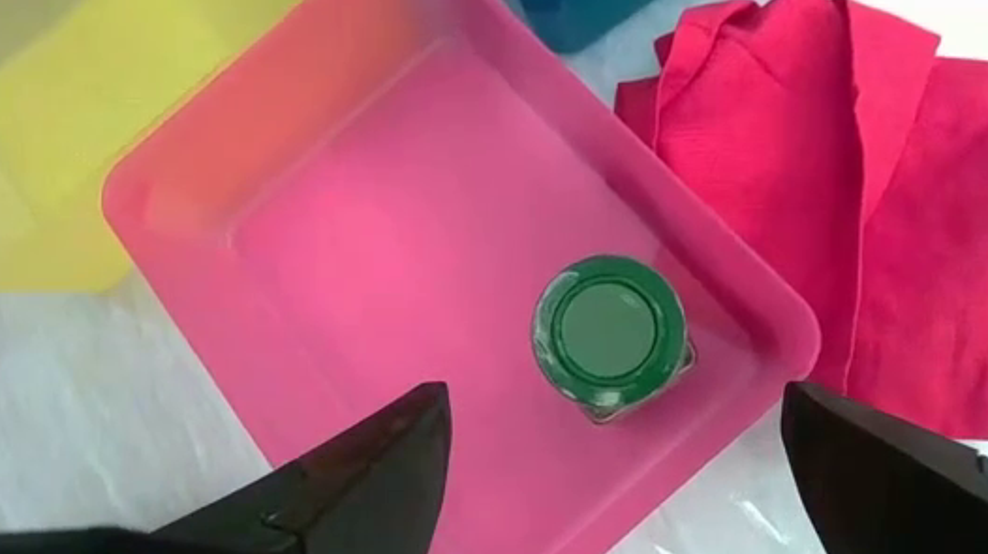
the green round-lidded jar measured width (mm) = 43
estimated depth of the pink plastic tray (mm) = 307
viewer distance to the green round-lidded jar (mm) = 174
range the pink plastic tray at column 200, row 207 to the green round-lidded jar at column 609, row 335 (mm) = 244
